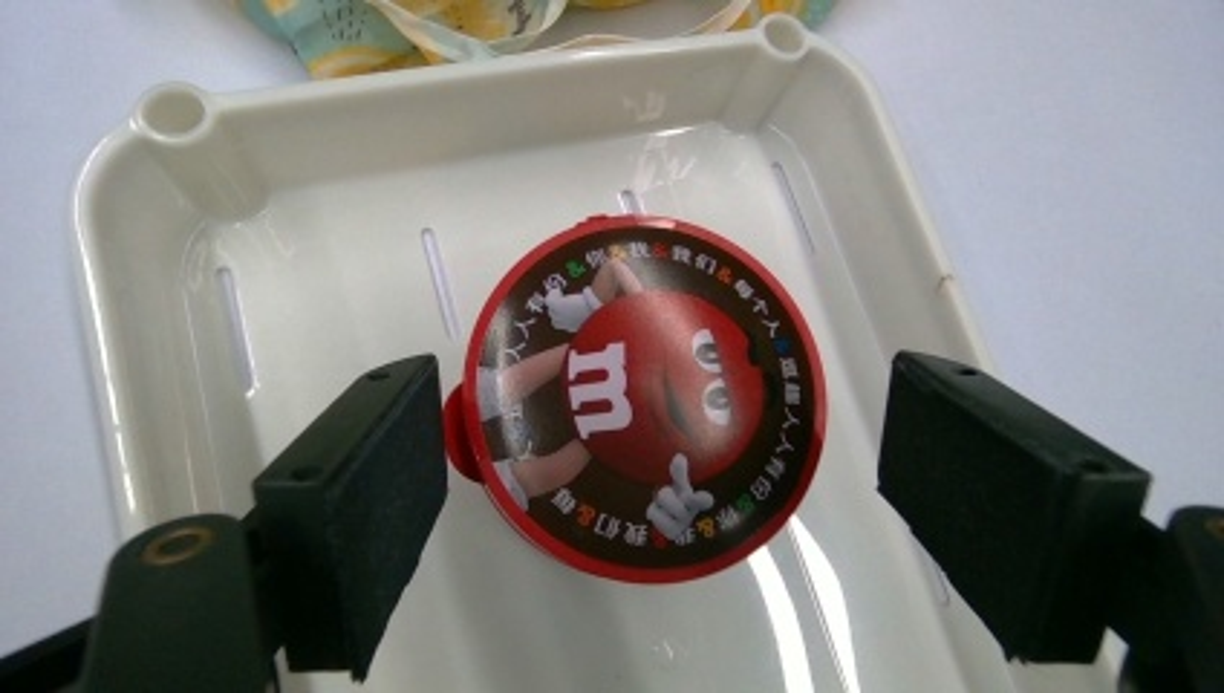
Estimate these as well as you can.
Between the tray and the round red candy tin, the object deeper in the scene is the tray.
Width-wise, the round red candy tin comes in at 63 millimeters.
